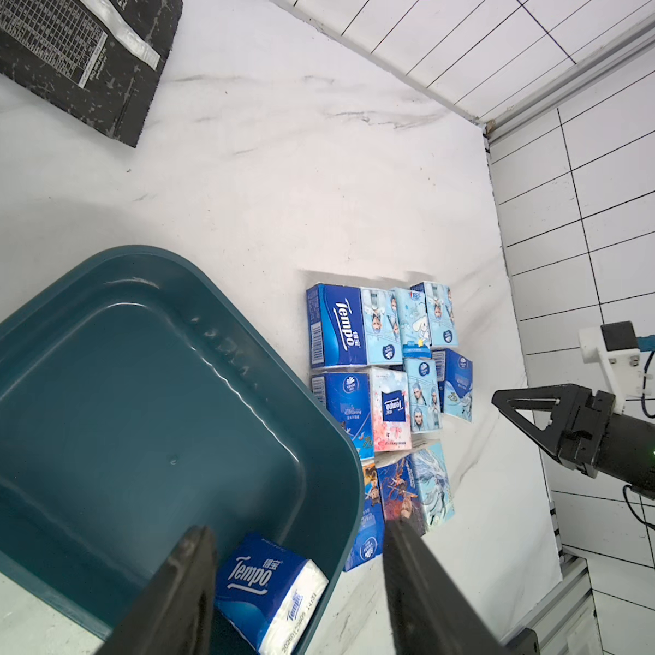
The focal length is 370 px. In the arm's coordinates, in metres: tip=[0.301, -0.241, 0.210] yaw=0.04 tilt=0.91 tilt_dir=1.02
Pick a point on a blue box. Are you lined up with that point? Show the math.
Blue box: at (110, 396)
Going straight down, the gripper lands at: (123, 470)
Offset right in the image: about -0.012 m
Offset up in the image: about 0.046 m
Image right, in the arm's axes = (cos(yaw), sin(yaw)) = (cos(0.04), sin(0.04)) = (0.999, 0.040)
Image up, in the arm's axes = (-sin(yaw), cos(yaw)) = (-0.040, 0.999)
Move = offset right * image right + offset up * image up = -0.012 * (0.999, 0.040) + 0.046 * (-0.040, 0.999) = (-0.014, 0.045) m
Goal = tip + move = (0.301, -0.241) + (-0.014, 0.045) = (0.287, -0.196) m
Length of the move = sqrt((-0.014)^2 + 0.045^2) = 0.047 m
Lined up (within 0.02 m)? 0.047 >= 0.02, so no
